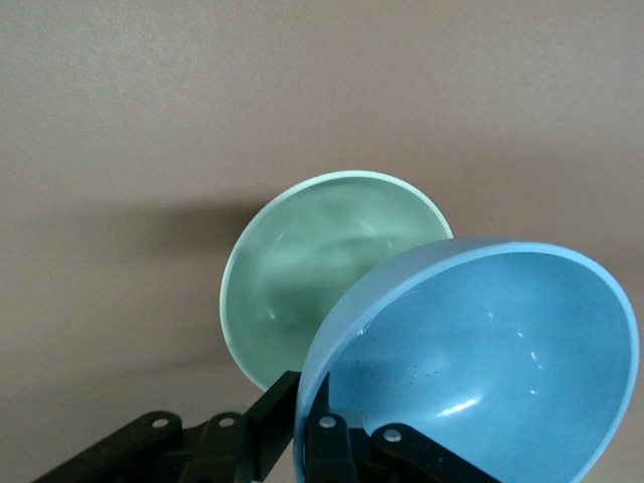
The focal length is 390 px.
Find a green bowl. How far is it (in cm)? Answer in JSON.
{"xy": [302, 272], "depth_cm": 25.1}
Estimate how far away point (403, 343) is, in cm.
17.9
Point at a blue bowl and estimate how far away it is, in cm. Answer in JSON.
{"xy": [483, 362], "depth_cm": 17.8}
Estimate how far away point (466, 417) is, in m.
0.176
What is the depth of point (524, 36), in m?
0.262
